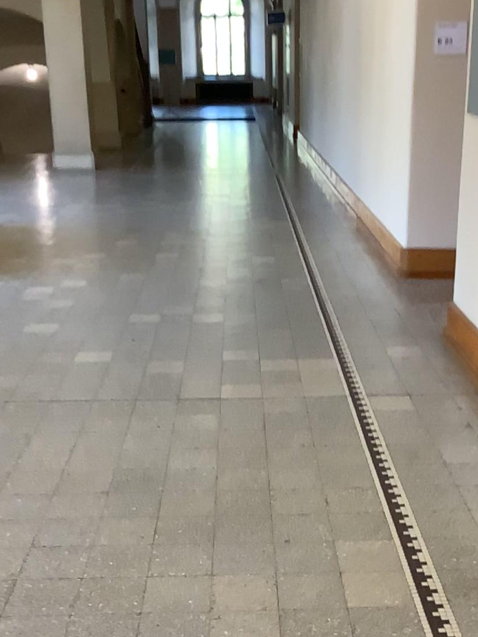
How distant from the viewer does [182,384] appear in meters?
4.54

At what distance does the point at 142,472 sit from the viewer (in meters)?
3.60

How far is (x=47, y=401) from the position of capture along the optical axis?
4338 millimetres

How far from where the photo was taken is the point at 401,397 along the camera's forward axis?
4330 mm

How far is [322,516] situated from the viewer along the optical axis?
10.6ft

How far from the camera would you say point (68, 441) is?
12.8 feet

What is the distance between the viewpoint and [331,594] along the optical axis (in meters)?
2.74

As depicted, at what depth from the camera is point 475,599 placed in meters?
2.68
